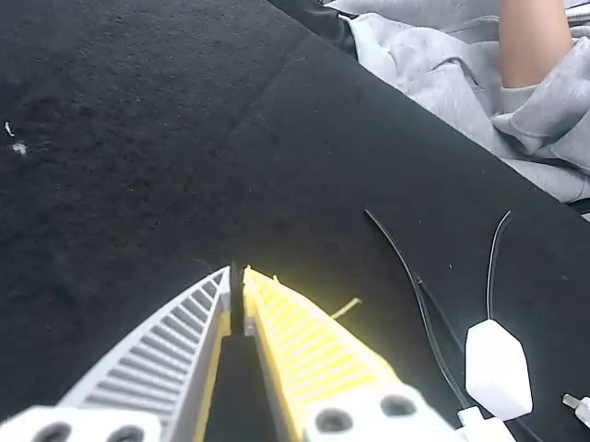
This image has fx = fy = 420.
viewer distance to the spot at 535,155: 53 centimetres
depth reading for the spot at 17,389: 15 centimetres
the spot at 58,381 distance from viewpoint: 15 centimetres
depth to the spot at 200,170: 24 centimetres
est. distance the spot at 331,132 to the spot at 535,155: 36 centimetres
distance between the spot at 58,381 and the spot at 30,40: 19 centimetres
the spot at 30,40/the spot at 424,235 farther from lens: The spot at 424,235
